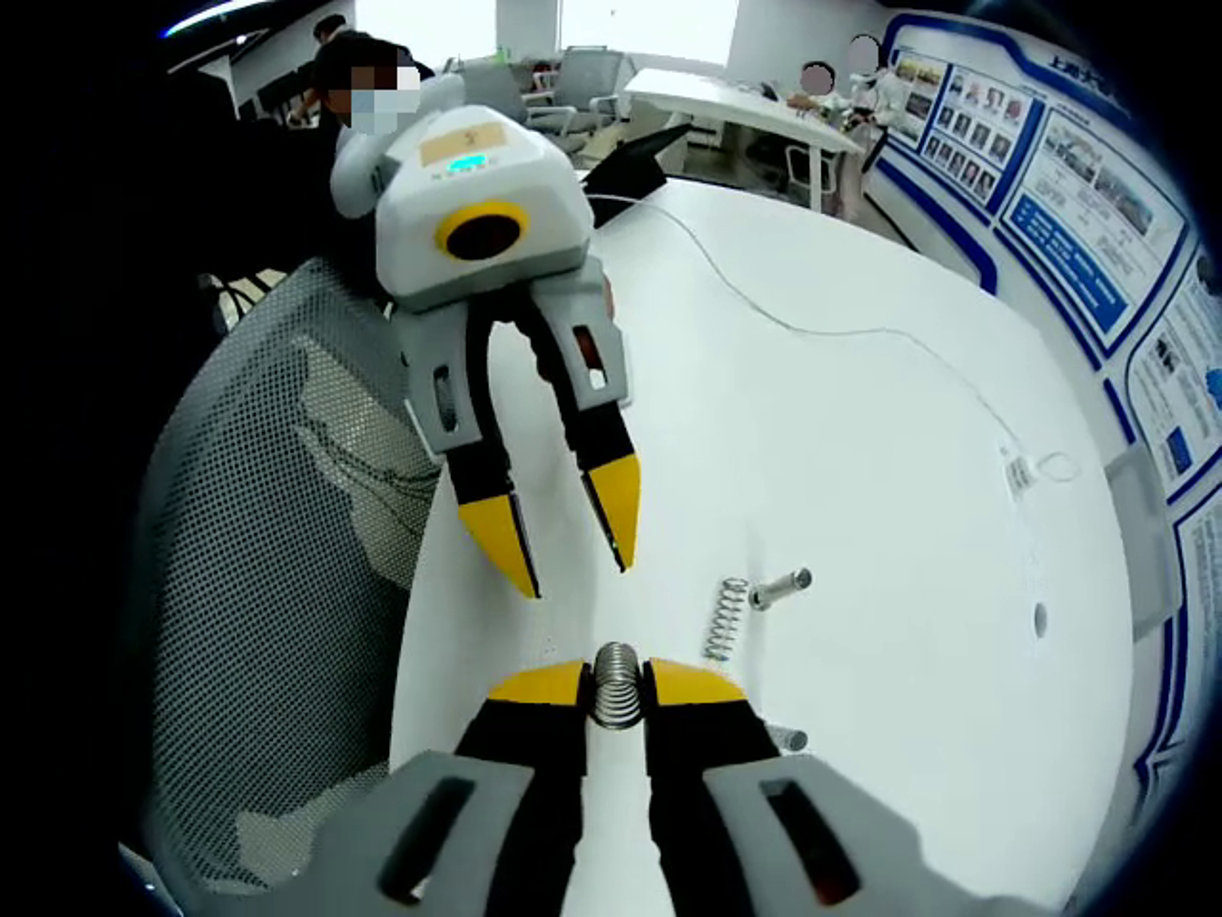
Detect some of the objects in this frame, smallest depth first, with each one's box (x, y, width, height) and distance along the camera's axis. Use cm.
metal bolt: [766, 724, 42, 29], 15.4 cm
metal bolt: [750, 567, 63, 44], 22.6 cm

